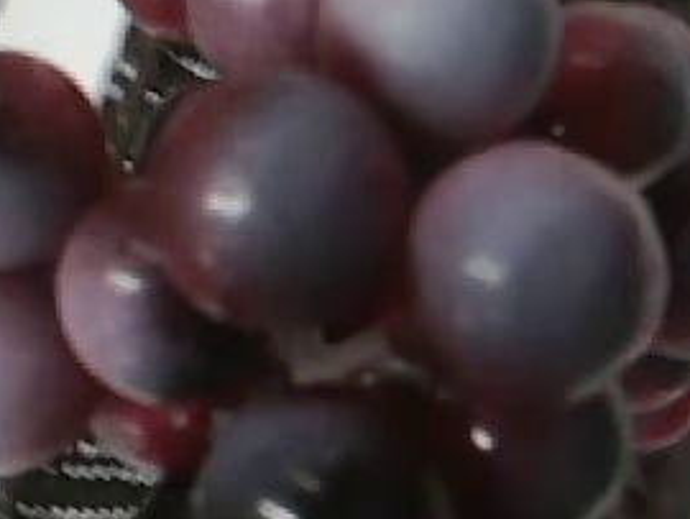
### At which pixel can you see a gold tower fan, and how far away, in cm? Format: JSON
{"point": null, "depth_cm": null}

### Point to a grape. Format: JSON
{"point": [371, 228]}

